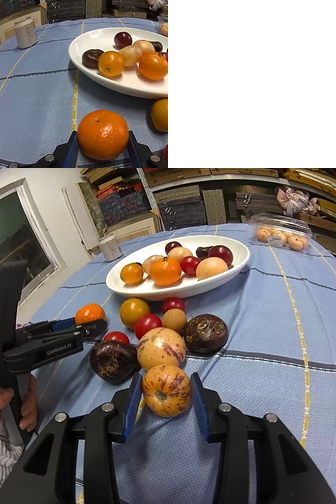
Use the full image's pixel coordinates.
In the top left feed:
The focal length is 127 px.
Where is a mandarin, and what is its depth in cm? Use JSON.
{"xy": [103, 134], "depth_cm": 10.0}
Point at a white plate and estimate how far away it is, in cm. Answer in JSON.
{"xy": [143, 89], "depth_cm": 12.8}
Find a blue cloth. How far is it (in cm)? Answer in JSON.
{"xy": [20, 106], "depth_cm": 16.2}
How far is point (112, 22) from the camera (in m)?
0.453
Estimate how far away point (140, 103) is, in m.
0.167
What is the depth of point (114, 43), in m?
0.276
